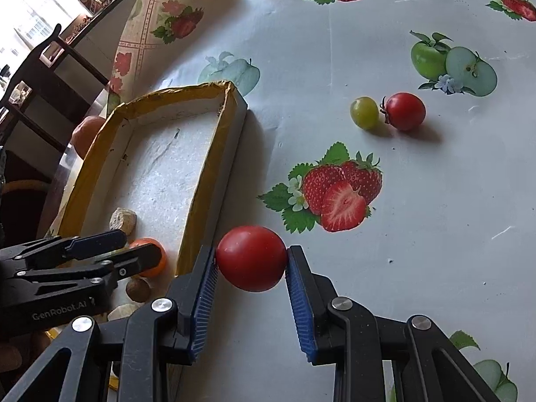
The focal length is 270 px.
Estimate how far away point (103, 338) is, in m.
0.06
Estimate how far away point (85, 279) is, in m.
0.13
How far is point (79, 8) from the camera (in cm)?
94.5
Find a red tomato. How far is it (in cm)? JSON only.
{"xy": [250, 254], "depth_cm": 10.6}
